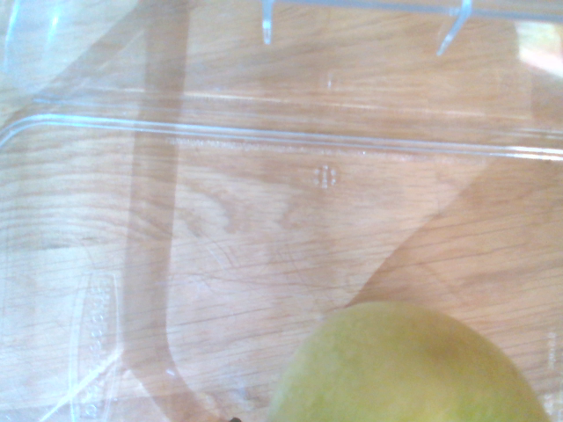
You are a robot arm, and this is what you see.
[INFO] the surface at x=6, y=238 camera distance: 0.190 meters.
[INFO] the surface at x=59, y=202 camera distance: 0.191 meters.
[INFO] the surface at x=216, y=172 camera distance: 0.193 meters.
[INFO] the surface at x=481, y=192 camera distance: 0.196 meters.
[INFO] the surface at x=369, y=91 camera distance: 0.195 meters.
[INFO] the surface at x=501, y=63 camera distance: 0.195 meters.
